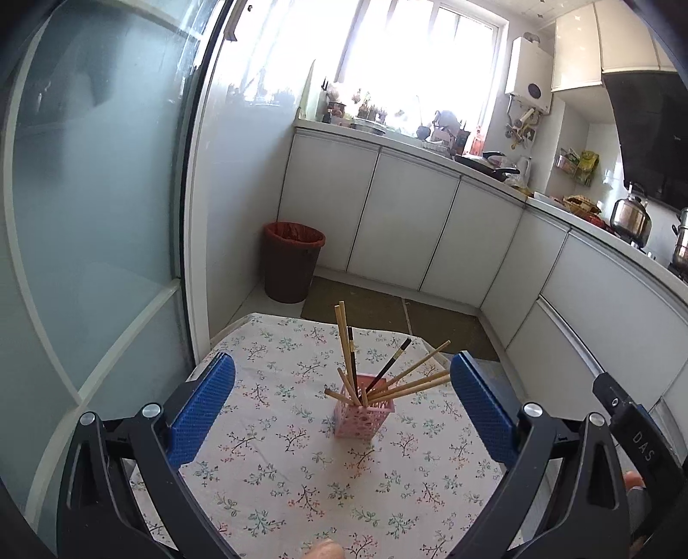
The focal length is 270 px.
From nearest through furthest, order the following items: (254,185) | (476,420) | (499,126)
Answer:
(476,420)
(254,185)
(499,126)

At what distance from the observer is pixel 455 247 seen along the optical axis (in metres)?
1.259

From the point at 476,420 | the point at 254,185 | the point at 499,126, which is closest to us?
the point at 476,420

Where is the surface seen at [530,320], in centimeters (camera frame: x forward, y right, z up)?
(94.2, 81.2, -17.0)

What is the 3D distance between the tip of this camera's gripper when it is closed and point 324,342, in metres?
0.489

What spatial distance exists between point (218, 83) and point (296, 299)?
0.986 metres

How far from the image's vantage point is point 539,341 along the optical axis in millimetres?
851

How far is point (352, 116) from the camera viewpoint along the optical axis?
58.01 inches

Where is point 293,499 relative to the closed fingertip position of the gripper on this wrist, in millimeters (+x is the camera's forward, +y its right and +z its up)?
(154, -73, -283)

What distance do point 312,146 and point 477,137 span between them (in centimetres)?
121.4

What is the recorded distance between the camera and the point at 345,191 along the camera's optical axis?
1182 mm

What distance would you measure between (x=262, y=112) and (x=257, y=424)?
2.742 ft

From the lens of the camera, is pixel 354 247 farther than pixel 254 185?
Yes

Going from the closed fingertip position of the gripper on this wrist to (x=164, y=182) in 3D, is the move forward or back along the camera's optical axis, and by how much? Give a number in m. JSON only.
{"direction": "forward", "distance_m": 0.144}

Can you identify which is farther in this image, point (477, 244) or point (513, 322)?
point (477, 244)

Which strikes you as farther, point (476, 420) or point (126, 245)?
point (126, 245)

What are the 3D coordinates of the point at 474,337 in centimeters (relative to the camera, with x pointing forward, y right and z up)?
(127.5, 69.5, -29.7)

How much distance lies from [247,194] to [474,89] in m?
1.758

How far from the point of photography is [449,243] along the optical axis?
1252 mm

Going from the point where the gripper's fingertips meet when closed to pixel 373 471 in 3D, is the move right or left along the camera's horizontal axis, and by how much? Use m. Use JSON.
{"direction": "right", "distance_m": 0.049}

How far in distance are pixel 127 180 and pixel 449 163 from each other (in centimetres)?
120.5

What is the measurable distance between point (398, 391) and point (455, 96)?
6.348 ft

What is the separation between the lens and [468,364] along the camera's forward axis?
96 millimetres

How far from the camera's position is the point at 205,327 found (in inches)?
19.53

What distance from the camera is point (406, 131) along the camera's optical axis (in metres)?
1.550

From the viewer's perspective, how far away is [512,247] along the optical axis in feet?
3.923

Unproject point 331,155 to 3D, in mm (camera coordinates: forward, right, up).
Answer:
(1108, -57, 572)
